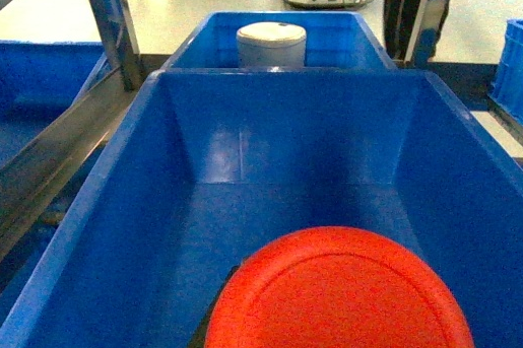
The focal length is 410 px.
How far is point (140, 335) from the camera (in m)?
0.397
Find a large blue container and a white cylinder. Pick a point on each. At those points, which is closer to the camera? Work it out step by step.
Large blue container: at (232, 160), depth ≈ 58.6 cm
White cylinder: at (265, 44), depth ≈ 80.9 cm
Depths: 58.6 < 80.9
Closer: large blue container
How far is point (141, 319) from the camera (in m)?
0.404
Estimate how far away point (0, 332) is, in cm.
21.1
